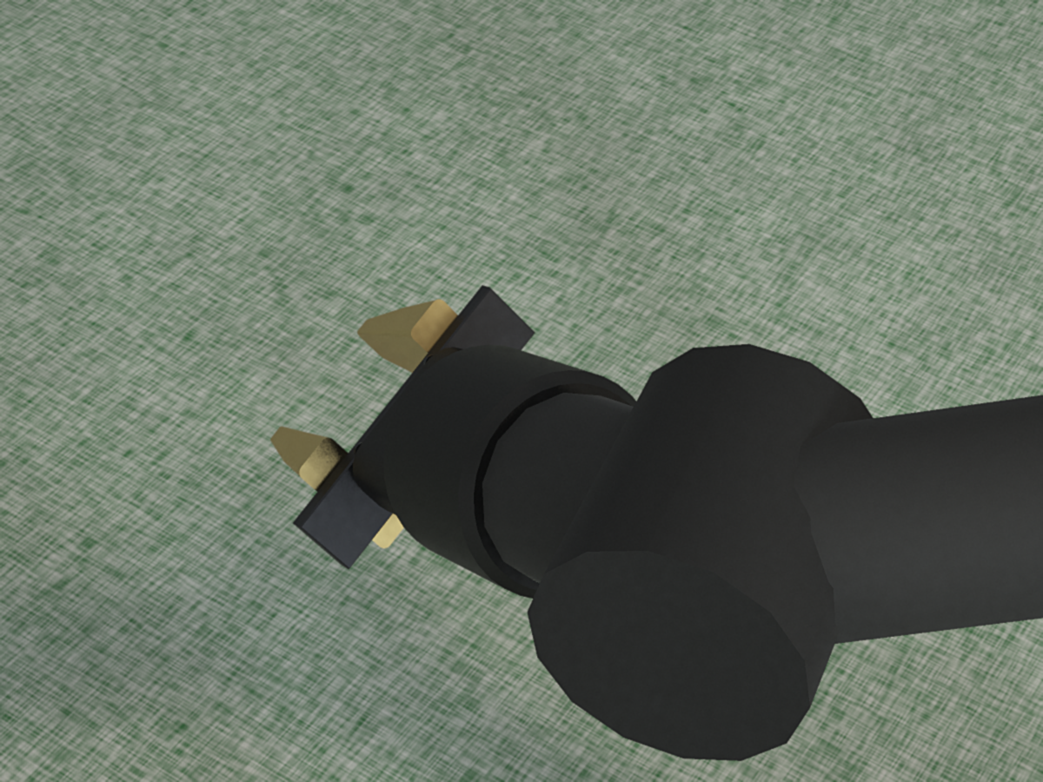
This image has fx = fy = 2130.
1. Is the spot at pixel column 944, row 529 in front of the spot at pixel column 343, row 547, as seen from the camera? Format: JSON
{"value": true}
2. Which is farther out, the spot at pixel column 882, row 642 or the spot at pixel column 752, row 381? Format: JSON
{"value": "spot at pixel column 882, row 642"}
3. Say which is nearer to the lens: the spot at pixel column 482, row 377 or the spot at pixel column 714, row 222. Format: JSON
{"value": "spot at pixel column 482, row 377"}
